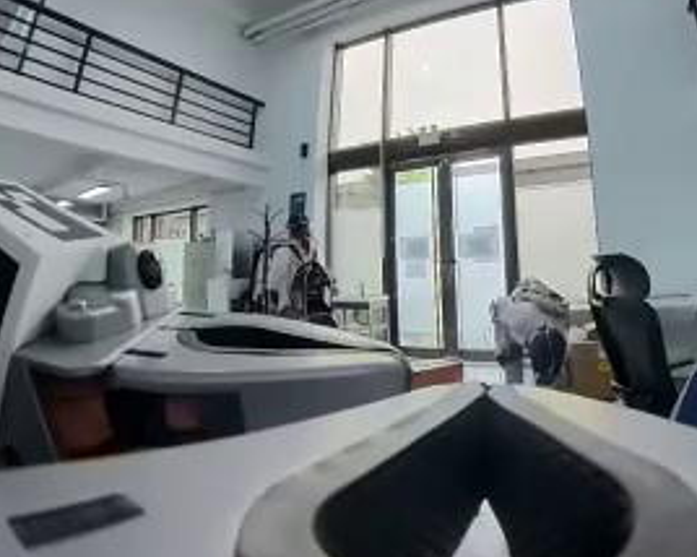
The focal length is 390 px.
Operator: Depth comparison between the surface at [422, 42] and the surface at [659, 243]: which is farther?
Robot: The more distant is the surface at [422, 42].
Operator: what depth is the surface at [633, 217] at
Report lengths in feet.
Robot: Somewhere near 9.0 ft.
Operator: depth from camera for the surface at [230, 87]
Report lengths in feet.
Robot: It's about 16.2 ft away.
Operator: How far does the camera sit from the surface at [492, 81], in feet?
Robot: 12.2 ft from the camera.
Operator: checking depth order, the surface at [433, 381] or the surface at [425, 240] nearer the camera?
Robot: It's the surface at [433, 381].
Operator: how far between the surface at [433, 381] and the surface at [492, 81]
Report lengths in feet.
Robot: It's about 11.8 ft.
